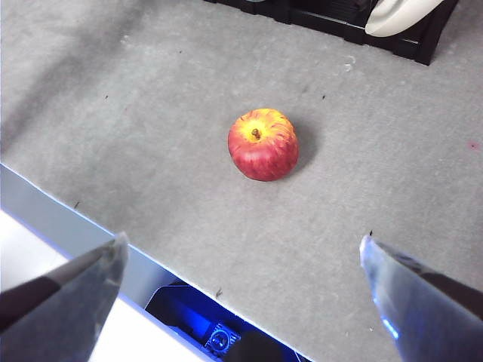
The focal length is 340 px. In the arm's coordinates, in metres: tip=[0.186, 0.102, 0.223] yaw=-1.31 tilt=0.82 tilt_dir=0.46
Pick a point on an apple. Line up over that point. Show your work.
Apple: at (262, 139)
Going straight down, the gripper lands at: (293, 299)
Offset right in the image ≈ -0.017 m
Offset up in the image ≈ 0.140 m
Image right, in the arm's axes = (cos(yaw), sin(yaw)) = (cos(-1.31), sin(-1.31)) = (0.258, -0.966)
Image up, in the arm's axes = (-sin(yaw), cos(yaw)) = (0.966, 0.258)
Move = offset right * image right + offset up * image up = -0.017 * (0.258, -0.966) + 0.140 * (0.966, 0.258) = (0.131, 0.053) m
New position = tip + move = (0.186, 0.102) + (0.131, 0.053) = (0.317, 0.155) m
Distance to move = sqrt(0.131^2 + 0.053^2) = 0.141 m
Lined up before moving (within 0.02 m)? 0.141 >= 0.02, so no
